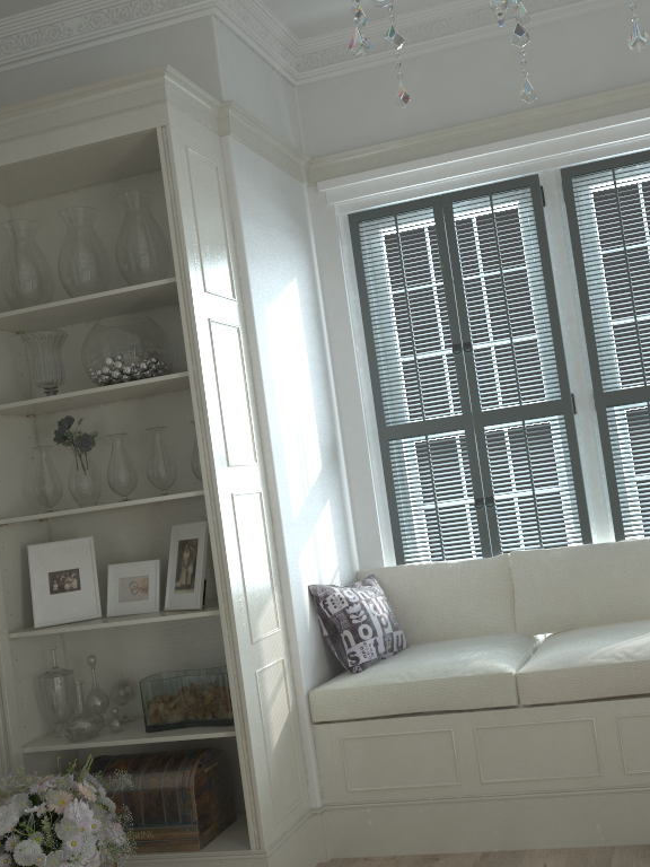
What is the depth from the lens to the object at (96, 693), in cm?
375.1
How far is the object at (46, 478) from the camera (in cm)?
375.0
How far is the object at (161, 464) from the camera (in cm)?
363.3
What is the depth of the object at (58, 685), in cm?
369.0
